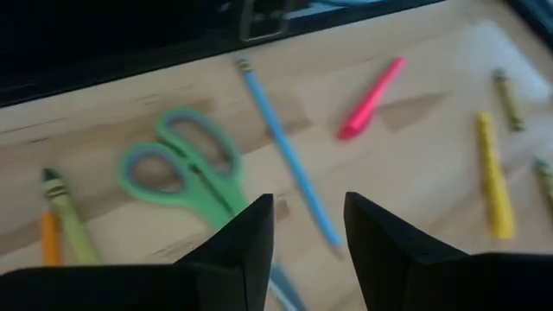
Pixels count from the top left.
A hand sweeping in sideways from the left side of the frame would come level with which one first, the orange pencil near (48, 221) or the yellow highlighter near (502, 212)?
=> the orange pencil
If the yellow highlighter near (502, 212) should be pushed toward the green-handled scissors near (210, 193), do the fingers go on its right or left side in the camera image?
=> right
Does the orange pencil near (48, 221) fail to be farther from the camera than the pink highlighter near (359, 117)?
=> yes
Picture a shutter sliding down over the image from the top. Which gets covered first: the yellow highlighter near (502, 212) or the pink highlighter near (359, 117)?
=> the pink highlighter
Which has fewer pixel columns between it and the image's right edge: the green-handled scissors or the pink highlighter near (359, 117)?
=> the pink highlighter
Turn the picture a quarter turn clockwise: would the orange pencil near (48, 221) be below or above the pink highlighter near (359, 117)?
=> above
